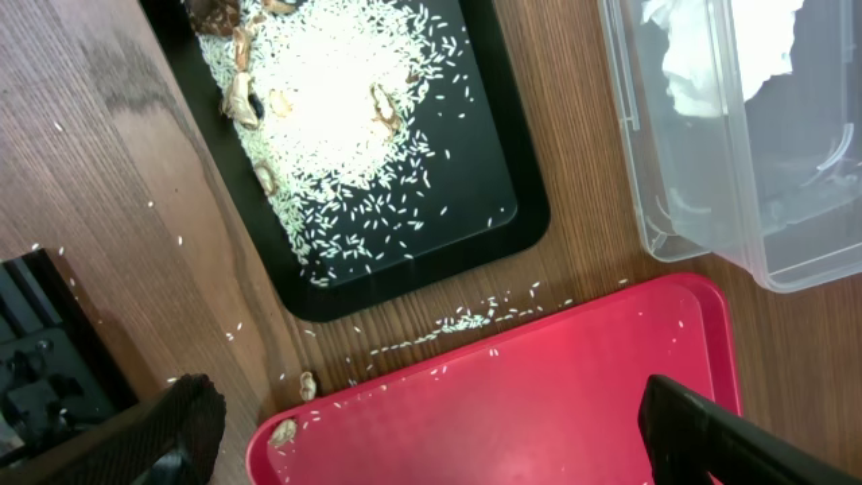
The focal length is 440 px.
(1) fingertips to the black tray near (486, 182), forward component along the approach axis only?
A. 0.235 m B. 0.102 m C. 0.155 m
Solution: A.
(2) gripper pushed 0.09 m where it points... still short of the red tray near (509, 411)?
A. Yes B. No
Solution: A.
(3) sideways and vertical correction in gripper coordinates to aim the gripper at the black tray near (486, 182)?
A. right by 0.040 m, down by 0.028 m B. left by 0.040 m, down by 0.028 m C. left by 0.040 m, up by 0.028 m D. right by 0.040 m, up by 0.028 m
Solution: A.
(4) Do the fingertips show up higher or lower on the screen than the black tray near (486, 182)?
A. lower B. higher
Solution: A.
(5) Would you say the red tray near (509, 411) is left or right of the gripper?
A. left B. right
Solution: B.
